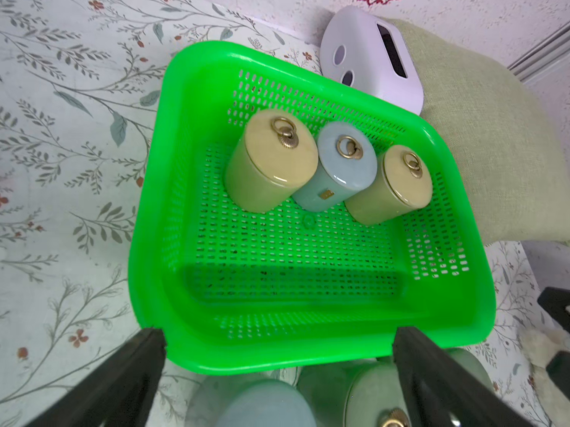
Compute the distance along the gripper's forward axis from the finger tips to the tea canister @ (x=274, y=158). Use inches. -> 6.2 inches
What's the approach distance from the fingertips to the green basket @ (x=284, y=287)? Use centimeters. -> 14.8 centimeters
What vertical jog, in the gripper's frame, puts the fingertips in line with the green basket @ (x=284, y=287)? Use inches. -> 5.0 inches down
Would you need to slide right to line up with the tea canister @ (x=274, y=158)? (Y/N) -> N
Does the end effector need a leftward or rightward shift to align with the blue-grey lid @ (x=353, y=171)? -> Right
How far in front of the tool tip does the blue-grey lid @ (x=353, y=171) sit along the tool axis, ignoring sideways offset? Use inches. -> 7.4 inches
